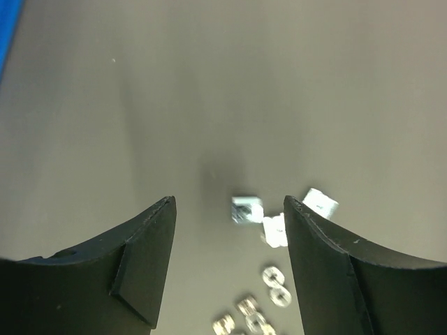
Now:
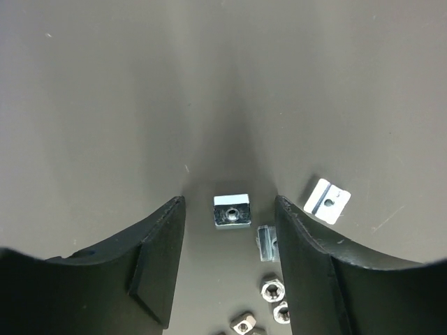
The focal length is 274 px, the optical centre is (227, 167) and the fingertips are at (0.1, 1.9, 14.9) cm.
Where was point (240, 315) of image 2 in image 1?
[244, 299]
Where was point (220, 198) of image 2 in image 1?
[237, 198]
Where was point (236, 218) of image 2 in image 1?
[250, 215]
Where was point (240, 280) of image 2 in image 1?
[242, 268]
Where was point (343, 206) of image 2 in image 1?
[331, 212]
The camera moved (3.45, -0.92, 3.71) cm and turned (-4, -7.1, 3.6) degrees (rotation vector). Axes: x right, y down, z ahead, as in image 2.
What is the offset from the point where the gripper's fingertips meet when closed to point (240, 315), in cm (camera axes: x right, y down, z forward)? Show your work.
In image 1: (244, 299)
Lens distortion: small
Without the rotation = (244, 299) rotated by (4, 7.1, -3.6) degrees = (285, 276)
Parallax in x = 285 − 240 = 45 px
Pixels from centre = 285 − 227 = 58 px
Depth = (focal length × move right − pixels from centre × move ahead) / parallax = (274 × 3.45 − 58 × 3.71) / 45 = (945.3 − 215.18) / 45 = 730.12 / 45 = 16.2 cm
Right of the camera = (x − centre x) × depth / focal length = (240 − 227) × 16.2 / 274 = 0.8 cm
Down from the camera = (y − centre y) × depth / focal length = (315 − 167) × 16.2 / 274 = 8.8 cm
From the fingertips = (right, down, depth) − fingertips = (0.8, 8.8, 16.2) − (0.1, 1.9, 14.9) = (0.7, 6.9, 1.3) cm
Would the fingertips close on that exact spot? no
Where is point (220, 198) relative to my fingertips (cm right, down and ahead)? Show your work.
In image 1: (237, 198)
Lens distortion: small
Without the rotation = (237, 198) rotated by (4, 7.1, -3.6) degrees = (273, 177)
Parallax in x = 273 − 220 = 53 px
Pixels from centre = 273 − 227 = 46 px
Depth = (focal length × move right − pixels from centre × move ahead) / parallax = (274 × 3.45 − 46 × 3.71) / 53 = (945.3 − 170.66) / 53 = 774.64 / 53 = 14.6 cm
Right of the camera = (x − centre x) × depth / focal length = (220 − 227) × 14.6 / 274 = -0.4 cm
Down from the camera = (y − centre y) × depth / focal length = (198 − 167) × 14.6 / 274 = 1.7 cm
From the fingertips = (right, down, depth) − fingertips = (-0.4, 1.7, 14.6) − (0.1, 1.9, 14.9) = (-0.5, -0.2, -0.3) cm
Would the fingertips close on that exact spot? yes
